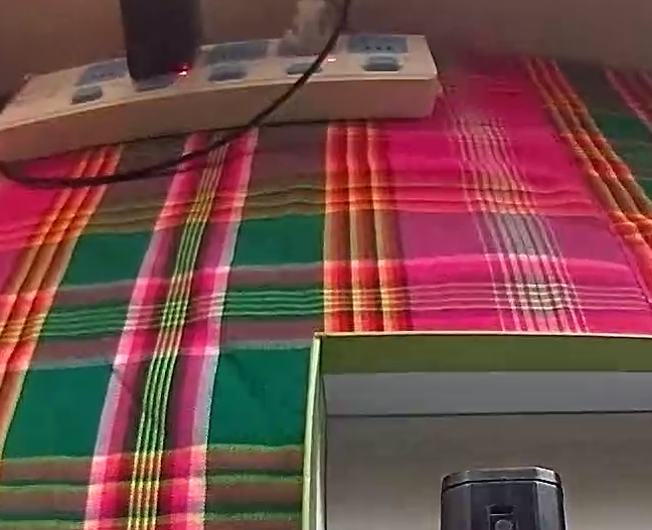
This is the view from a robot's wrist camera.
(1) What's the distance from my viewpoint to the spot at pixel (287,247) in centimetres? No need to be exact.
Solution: 25 cm or so.
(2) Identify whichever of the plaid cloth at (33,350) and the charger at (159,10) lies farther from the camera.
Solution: The charger, it's more distant.
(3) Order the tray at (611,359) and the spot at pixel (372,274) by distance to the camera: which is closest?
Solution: The nearer one is the tray at (611,359).
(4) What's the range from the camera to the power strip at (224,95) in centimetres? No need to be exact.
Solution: Roughly 32 cm.
